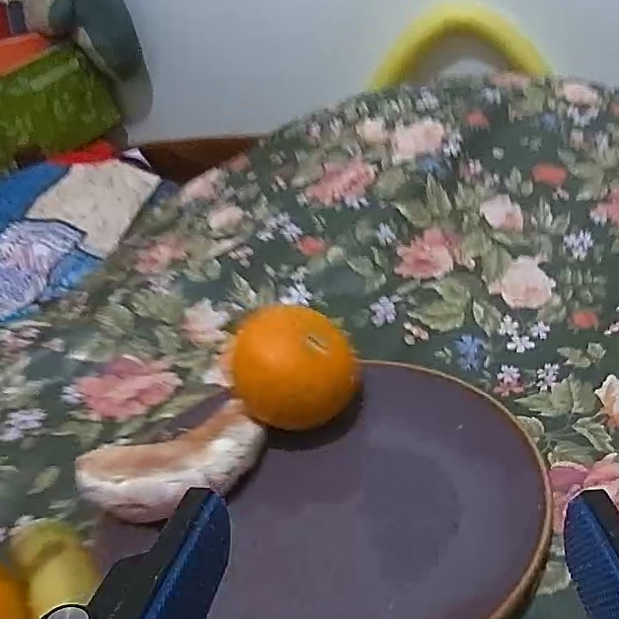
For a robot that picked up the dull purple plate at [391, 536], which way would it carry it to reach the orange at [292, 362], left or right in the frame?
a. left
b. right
a. left
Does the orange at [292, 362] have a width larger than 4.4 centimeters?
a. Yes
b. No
a. Yes
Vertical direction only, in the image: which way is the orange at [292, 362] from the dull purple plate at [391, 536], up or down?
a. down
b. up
b. up
